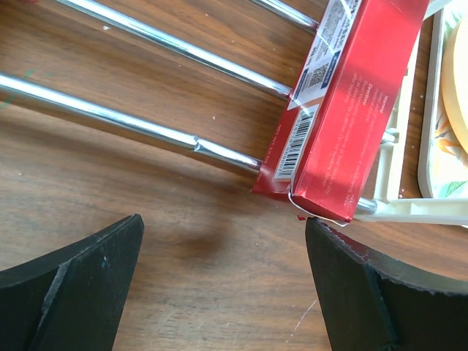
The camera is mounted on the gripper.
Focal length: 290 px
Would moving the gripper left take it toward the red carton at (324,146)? No
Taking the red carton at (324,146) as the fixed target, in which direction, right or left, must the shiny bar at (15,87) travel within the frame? Right
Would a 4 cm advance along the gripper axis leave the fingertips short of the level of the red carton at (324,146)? No
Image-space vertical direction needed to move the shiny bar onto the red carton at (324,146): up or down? Down
